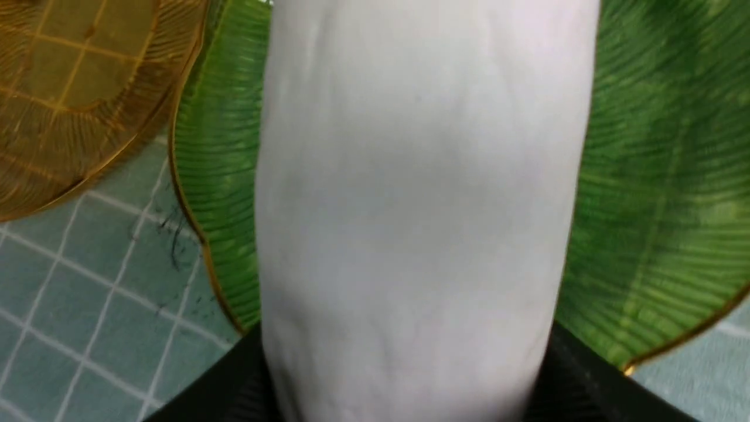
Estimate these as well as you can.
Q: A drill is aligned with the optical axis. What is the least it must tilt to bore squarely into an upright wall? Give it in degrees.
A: About 65 deg
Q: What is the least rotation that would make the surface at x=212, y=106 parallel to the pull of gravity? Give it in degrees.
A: About 44 deg
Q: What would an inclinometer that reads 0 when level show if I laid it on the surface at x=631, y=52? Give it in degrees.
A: About 9 deg
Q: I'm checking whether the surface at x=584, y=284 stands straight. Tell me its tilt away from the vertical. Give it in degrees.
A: About 54 deg
